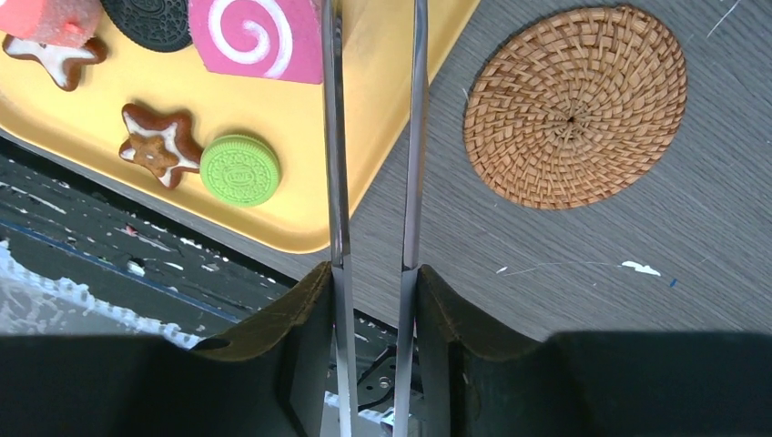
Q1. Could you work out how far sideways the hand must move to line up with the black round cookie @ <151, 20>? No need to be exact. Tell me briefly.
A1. Roughly 102 millimeters left for the black round cookie @ <151, 20>.

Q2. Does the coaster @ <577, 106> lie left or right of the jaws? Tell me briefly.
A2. I'd say right.

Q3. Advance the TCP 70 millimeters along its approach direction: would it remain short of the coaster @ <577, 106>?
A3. Yep.

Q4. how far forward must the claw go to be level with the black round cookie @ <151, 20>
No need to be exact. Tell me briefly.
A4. 105 millimeters.

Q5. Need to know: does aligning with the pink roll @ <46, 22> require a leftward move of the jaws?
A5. Yep.

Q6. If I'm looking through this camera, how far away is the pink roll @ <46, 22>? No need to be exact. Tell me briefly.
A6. The pink roll @ <46, 22> sits about 159 millimeters away.

